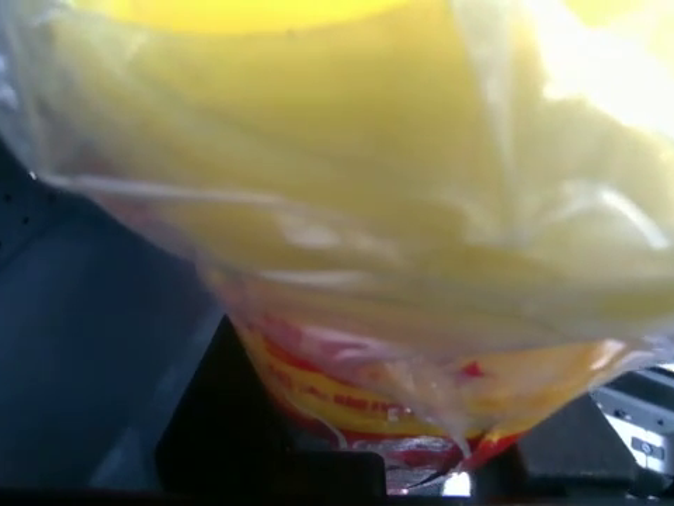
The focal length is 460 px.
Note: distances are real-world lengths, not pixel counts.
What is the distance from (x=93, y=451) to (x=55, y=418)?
32 mm

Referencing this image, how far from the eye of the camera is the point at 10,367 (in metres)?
0.278

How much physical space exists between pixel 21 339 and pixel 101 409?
7.6 centimetres

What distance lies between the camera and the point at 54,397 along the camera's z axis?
26.8 centimetres

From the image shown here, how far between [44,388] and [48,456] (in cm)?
4.1

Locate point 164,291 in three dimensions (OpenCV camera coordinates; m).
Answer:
(-0.118, 0.027, 0.318)

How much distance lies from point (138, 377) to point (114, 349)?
26 millimetres

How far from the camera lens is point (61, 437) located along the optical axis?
25.5cm

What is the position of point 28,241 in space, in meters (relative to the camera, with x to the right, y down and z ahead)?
(-0.224, -0.009, 0.336)

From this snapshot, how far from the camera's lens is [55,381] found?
274 millimetres

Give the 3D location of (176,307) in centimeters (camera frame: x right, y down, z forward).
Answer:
(-10.8, 3.6, 31.0)

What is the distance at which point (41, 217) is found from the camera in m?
0.339

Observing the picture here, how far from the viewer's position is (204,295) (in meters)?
0.320

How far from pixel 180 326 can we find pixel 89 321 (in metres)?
0.059

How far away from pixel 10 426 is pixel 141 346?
0.079m

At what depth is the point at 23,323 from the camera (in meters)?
0.296

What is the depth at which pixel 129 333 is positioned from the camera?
0.296 meters

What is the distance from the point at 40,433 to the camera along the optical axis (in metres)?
0.256
